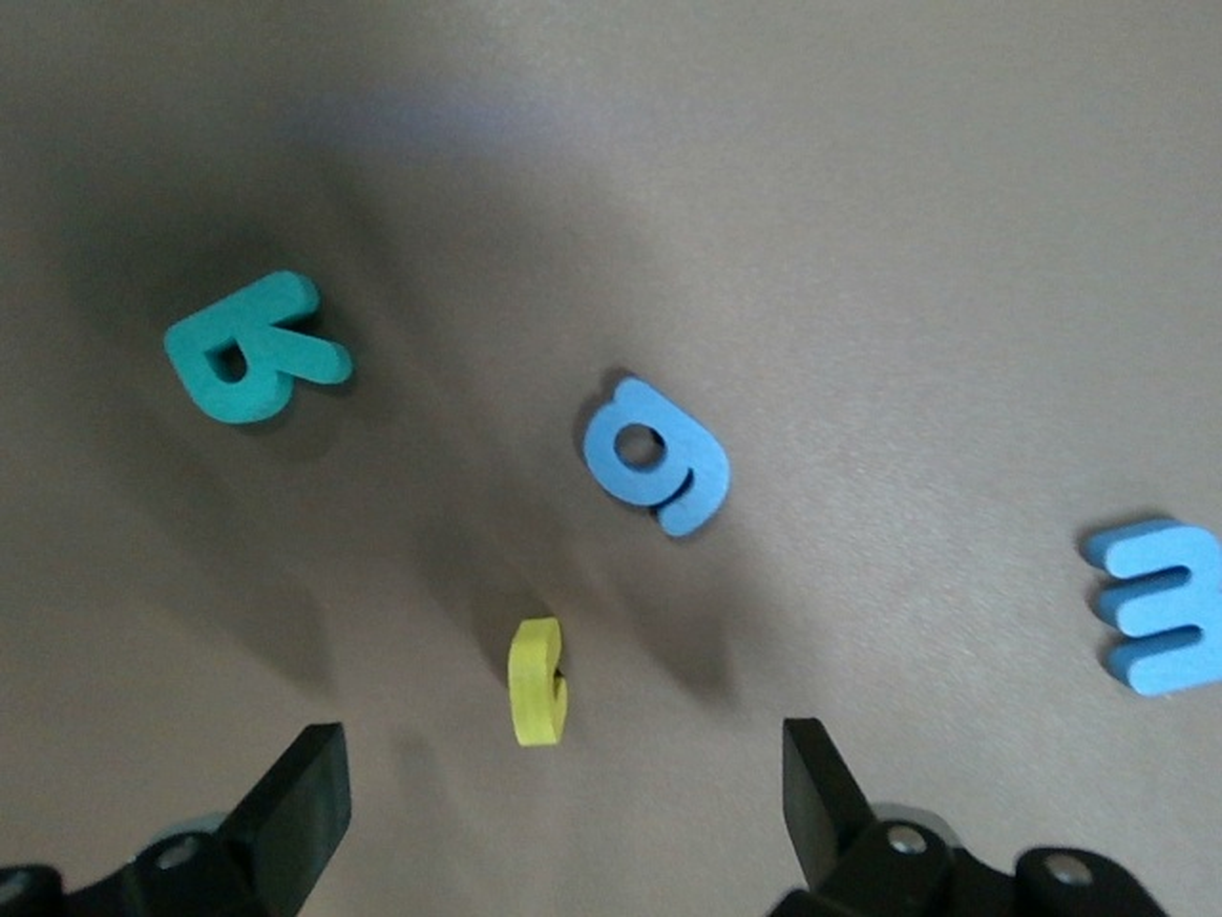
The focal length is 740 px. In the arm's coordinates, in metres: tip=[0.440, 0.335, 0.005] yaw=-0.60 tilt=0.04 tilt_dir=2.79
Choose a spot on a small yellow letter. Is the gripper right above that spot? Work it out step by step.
Small yellow letter: at (537, 681)
Going straight down, the gripper lands at: (570, 710)
Gap right in the image ≈ -0.005 m
Gap up in the image ≈ 0.017 m
Image right, in the arm's axes = (cos(yaw), sin(yaw)) = (cos(-0.60), sin(-0.60)) = (0.825, -0.565)
Image up, in the arm's axes = (-sin(yaw), cos(yaw)) = (0.565, 0.825)
Move = gap right × image right + gap up × image up = -0.005 × (0.825, -0.565) + 0.017 × (0.565, 0.825) = (0.005, 0.017) m
New position = tip + move = (0.440, 0.335) + (0.005, 0.017) = (0.445, 0.352) m
Length of the move = √(0.005² + 0.017²) = 0.018 m
Lined up (within 0.02 m)? 0.018 < 0.02, so yes
